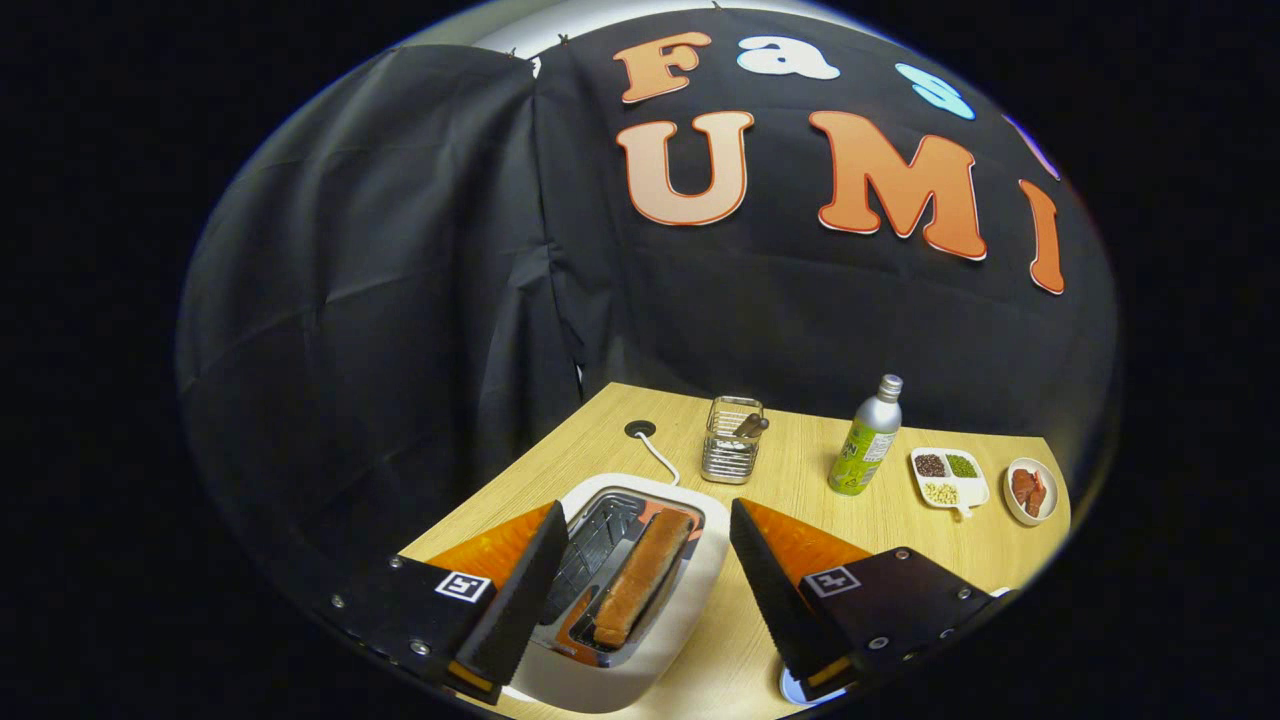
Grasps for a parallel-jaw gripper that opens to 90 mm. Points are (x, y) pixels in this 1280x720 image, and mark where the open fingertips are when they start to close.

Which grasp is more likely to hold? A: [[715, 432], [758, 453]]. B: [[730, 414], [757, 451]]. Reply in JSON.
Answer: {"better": "B", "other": "misses"}

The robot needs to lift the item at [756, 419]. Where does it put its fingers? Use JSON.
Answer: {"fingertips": [[730, 422], [771, 441]]}

